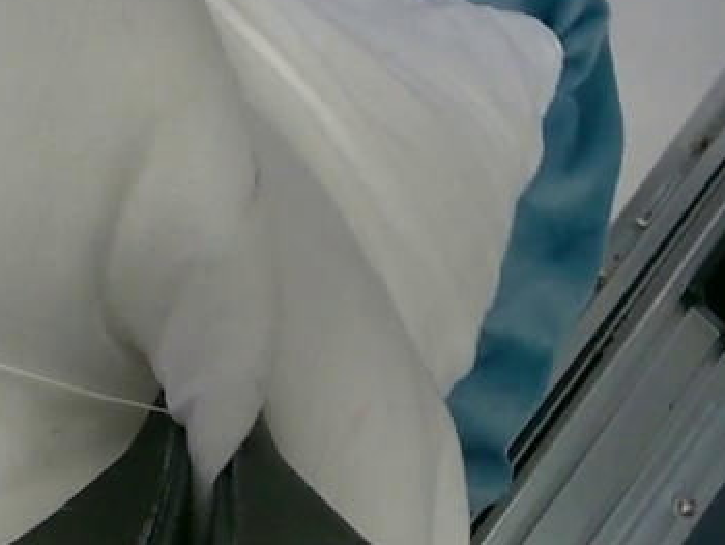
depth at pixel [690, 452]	17 inches.
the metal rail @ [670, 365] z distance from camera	17 inches.
